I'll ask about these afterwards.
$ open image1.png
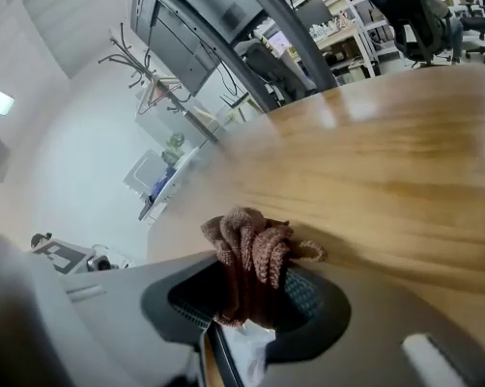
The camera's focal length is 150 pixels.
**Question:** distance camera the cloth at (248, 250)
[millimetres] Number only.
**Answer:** 88

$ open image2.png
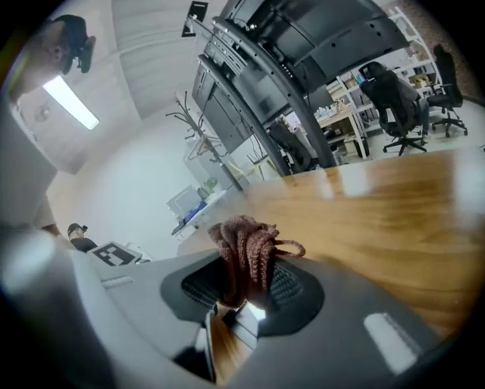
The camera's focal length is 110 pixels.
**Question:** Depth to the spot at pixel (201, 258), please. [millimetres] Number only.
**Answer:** 76

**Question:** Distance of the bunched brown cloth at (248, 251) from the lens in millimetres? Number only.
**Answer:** 86

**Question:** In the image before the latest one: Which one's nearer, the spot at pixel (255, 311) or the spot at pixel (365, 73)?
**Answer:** spot at pixel (255, 311)

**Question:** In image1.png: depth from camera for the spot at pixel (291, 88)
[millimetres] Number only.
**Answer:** 1025

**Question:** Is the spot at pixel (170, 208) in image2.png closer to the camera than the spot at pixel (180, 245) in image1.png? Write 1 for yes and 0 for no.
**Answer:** 0

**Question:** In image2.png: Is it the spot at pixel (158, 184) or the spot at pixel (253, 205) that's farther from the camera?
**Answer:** spot at pixel (158, 184)

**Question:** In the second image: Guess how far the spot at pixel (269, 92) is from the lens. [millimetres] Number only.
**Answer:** 380

